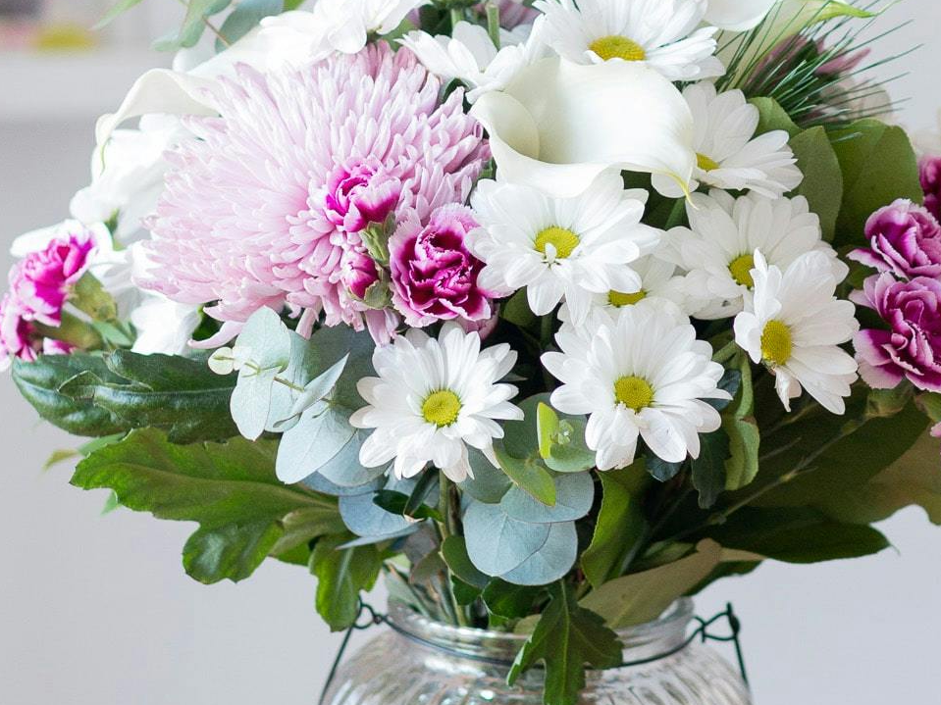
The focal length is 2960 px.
Operator: From this vantage point, how far off is the green foliage leaf at column 204, row 496 in centimeters?
Robot: 112.0
